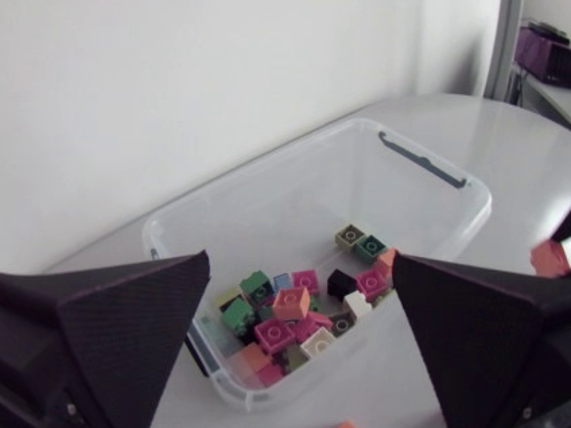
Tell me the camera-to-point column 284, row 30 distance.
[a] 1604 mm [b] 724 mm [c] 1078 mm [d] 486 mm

d

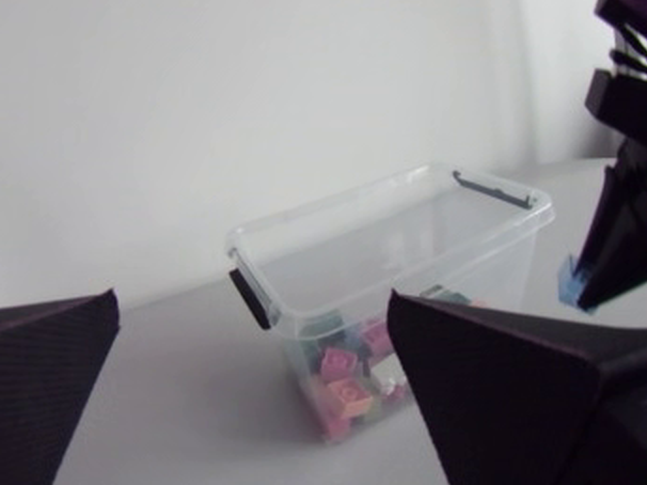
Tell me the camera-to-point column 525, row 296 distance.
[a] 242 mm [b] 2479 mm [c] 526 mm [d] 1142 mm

c

